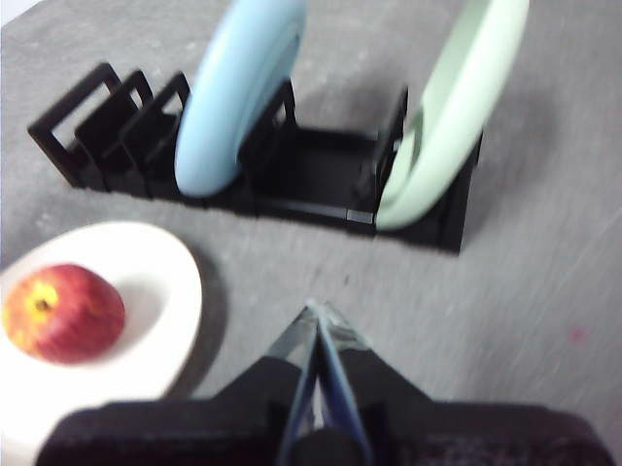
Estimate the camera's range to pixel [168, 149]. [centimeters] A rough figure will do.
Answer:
45 centimeters
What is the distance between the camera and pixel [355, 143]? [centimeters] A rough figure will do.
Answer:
43 centimeters
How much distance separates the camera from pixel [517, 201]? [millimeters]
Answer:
366 millimeters
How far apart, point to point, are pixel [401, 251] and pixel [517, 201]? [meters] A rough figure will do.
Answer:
0.11 meters
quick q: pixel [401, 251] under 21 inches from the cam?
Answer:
Yep
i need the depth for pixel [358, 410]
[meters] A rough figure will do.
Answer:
0.07 meters
